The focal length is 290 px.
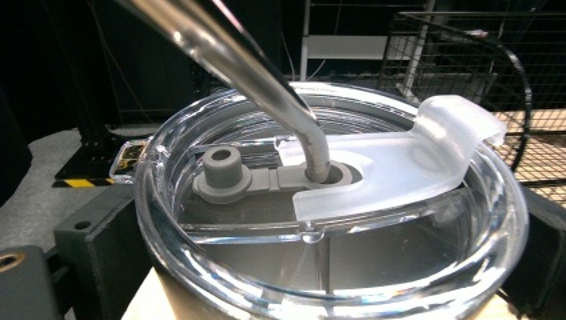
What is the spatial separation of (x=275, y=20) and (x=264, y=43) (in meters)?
0.152

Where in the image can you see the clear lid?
(321, 220)

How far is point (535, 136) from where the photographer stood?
1.463 feet

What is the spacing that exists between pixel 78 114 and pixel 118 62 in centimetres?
34.6

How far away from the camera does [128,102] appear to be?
1.598m

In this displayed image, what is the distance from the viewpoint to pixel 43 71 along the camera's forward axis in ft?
4.991

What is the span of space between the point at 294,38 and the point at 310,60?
20.1 centimetres

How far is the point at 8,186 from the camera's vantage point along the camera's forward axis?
4.142 feet

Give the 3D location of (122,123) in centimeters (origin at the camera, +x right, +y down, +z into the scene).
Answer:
(-92.2, -21.2, 165.0)

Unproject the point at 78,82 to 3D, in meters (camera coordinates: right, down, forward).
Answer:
(-0.890, -0.340, 1.247)

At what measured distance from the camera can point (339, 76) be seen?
2152 mm

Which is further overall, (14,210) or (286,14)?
(286,14)

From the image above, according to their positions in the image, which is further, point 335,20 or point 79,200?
point 335,20

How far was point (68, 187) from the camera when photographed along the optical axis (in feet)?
4.278

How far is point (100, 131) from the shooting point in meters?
1.410

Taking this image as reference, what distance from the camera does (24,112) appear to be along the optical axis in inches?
59.82

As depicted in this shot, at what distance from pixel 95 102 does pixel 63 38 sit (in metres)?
0.295
